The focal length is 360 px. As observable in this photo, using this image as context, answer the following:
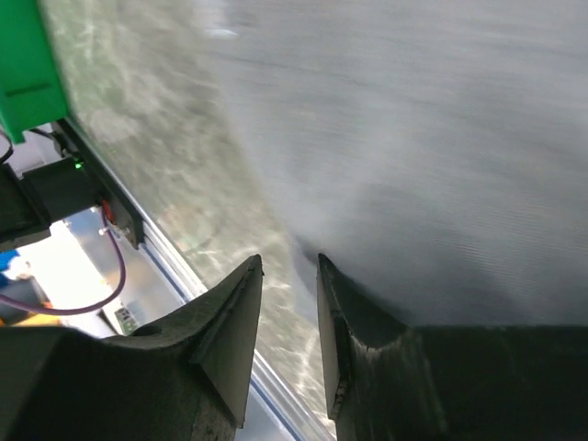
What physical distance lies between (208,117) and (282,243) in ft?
0.27

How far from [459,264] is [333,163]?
61mm

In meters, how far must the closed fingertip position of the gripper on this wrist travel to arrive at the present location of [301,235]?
0.04

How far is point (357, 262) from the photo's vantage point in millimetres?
165

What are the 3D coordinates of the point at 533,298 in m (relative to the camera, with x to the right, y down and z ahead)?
(0.073, 0.025, 0.112)

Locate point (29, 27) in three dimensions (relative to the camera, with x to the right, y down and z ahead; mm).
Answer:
(-245, -173, 323)

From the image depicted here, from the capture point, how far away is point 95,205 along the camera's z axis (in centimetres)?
42.5

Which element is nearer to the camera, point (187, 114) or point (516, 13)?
point (516, 13)

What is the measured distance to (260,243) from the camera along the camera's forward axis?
22.4cm

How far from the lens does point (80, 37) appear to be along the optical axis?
0.28m

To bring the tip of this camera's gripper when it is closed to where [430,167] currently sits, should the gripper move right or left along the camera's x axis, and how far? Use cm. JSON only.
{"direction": "right", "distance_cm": 4.7}

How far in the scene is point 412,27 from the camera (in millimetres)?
101

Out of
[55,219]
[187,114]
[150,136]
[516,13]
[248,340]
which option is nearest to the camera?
[516,13]

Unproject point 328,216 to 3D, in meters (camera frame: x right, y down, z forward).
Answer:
(0.012, -0.001, 0.165)

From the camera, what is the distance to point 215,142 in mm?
207

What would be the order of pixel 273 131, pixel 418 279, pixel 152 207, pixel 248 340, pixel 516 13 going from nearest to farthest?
pixel 516 13
pixel 248 340
pixel 418 279
pixel 273 131
pixel 152 207

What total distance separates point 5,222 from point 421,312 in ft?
1.27

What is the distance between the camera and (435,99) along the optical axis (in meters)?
0.11

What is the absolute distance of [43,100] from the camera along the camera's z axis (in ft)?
1.23

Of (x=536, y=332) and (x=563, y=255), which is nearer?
(x=536, y=332)

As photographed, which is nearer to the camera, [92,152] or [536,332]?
[536,332]

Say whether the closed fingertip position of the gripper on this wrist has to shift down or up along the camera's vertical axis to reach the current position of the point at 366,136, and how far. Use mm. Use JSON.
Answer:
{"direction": "up", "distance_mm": 48}

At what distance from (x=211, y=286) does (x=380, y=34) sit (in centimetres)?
27.0

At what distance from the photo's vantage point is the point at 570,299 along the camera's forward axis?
0.340 ft

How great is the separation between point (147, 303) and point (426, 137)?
1.841 feet

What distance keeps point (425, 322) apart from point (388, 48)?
0.11 meters

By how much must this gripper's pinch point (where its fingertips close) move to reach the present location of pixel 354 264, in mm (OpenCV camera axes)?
(30, 3, 18)
